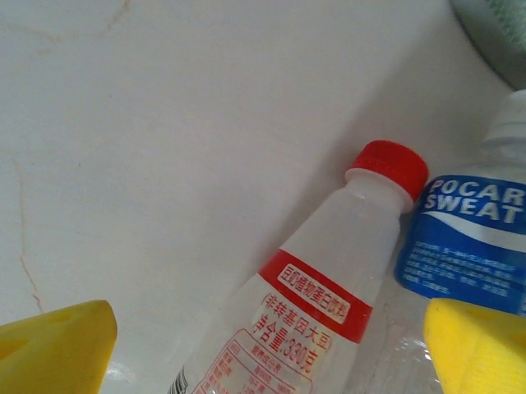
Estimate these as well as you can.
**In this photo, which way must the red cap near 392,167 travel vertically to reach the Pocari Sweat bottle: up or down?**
down

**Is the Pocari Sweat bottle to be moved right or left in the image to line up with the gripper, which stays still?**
left

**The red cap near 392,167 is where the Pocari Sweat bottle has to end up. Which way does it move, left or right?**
left

